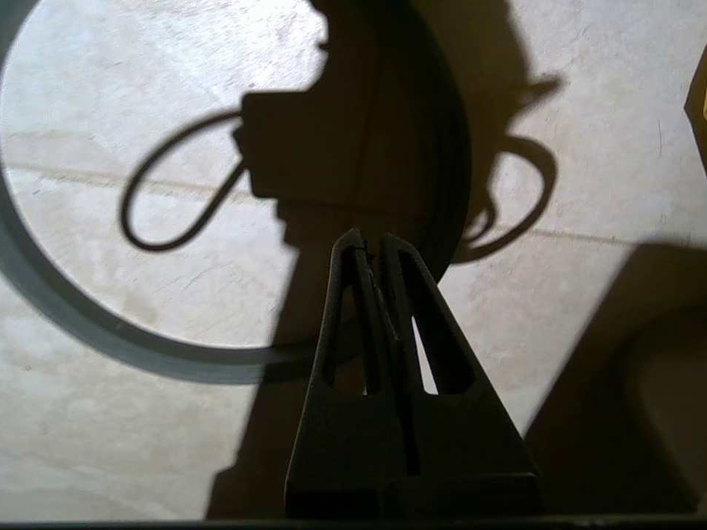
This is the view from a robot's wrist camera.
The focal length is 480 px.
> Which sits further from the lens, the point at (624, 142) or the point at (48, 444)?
The point at (48, 444)
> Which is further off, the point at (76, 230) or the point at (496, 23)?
The point at (76, 230)
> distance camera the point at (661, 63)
Approximately 0.243 m
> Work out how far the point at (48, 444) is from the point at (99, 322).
Approximately 0.138 m
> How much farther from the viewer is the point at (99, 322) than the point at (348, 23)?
Approximately 0.072 m
